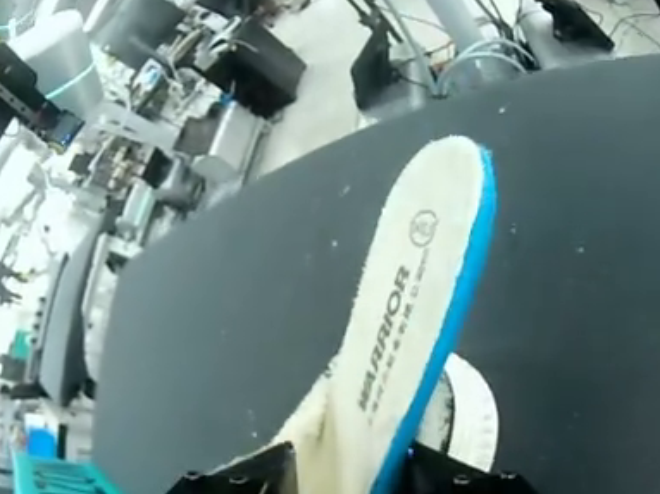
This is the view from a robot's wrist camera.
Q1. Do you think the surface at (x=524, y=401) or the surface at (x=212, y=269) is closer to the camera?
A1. The surface at (x=524, y=401).

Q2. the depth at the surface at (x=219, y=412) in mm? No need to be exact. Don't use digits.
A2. Two hundred sixty-five millimetres.

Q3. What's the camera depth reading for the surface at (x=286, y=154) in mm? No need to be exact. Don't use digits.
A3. One thousand eight hundred fifty-one millimetres.

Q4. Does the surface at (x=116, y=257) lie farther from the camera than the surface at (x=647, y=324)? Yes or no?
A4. Yes.

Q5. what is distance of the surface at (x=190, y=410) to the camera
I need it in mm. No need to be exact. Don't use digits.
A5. Two hundred ninety-four millimetres.

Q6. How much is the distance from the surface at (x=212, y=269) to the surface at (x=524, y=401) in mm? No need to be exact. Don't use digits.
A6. Three hundred ten millimetres.

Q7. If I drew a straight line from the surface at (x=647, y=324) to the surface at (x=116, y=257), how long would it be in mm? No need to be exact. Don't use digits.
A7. One thousand four hundred seventeen millimetres.

